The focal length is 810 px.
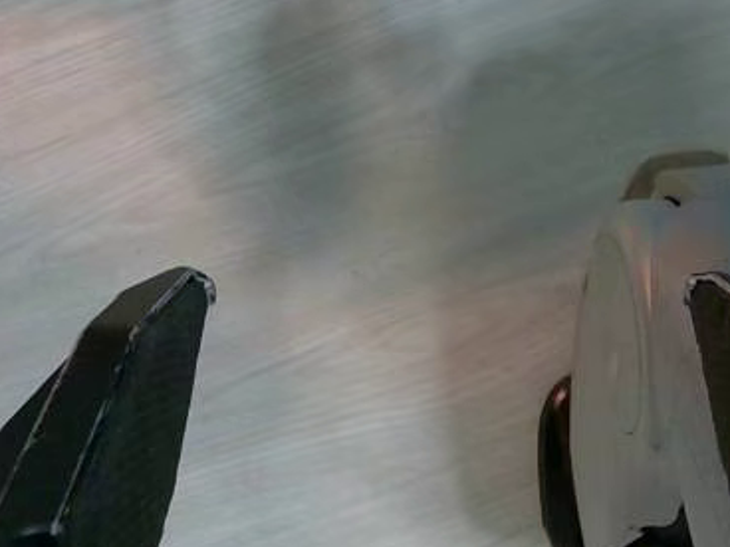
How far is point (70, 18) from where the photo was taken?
49.3 cm

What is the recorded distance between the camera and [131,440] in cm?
8.4

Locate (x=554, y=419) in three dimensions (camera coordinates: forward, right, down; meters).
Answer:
(0.470, 0.108, 0.082)

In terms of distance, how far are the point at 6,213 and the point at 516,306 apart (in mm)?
314

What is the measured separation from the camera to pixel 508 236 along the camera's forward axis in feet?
1.569

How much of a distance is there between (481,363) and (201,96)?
0.756 feet

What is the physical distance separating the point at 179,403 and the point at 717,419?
0.225 feet

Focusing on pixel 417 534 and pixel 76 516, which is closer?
pixel 76 516

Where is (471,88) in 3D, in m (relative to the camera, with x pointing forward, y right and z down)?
(0.469, 0.062, -0.109)

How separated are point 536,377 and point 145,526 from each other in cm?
41.9

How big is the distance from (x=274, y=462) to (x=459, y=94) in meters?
0.248

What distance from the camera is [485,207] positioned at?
18.80 inches

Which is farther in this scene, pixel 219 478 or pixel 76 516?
pixel 219 478

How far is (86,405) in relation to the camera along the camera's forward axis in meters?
0.079

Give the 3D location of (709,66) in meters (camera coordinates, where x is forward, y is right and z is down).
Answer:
(0.448, 0.196, -0.118)

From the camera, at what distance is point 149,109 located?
1.603 feet

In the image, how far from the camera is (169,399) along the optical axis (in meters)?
0.096

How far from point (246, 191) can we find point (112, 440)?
41.6cm

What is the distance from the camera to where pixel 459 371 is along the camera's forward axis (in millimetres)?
492

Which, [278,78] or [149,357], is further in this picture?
[278,78]

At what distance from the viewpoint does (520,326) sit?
483mm
